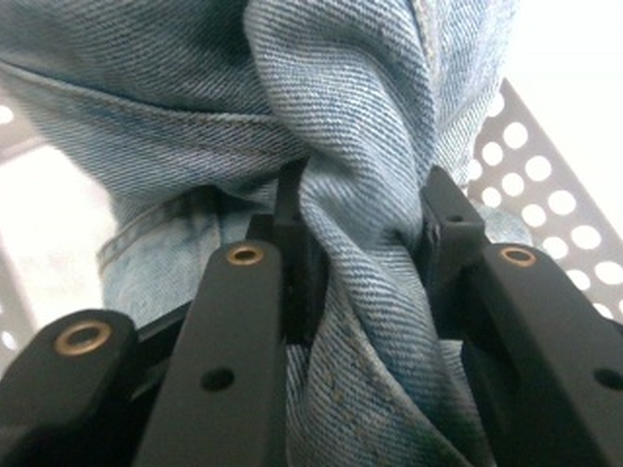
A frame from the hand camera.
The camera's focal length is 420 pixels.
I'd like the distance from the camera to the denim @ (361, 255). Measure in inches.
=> The camera is 3.2 inches from the denim @ (361, 255).
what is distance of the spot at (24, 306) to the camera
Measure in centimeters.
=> Its depth is about 18.0 centimeters.
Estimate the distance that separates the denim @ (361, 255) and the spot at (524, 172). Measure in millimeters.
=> That's roughly 111 millimeters.
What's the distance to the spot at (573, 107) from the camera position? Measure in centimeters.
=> It's about 24.7 centimeters away.
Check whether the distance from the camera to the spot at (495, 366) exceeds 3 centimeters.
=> Yes
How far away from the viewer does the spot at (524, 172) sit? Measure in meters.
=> Its depth is about 0.161 meters.
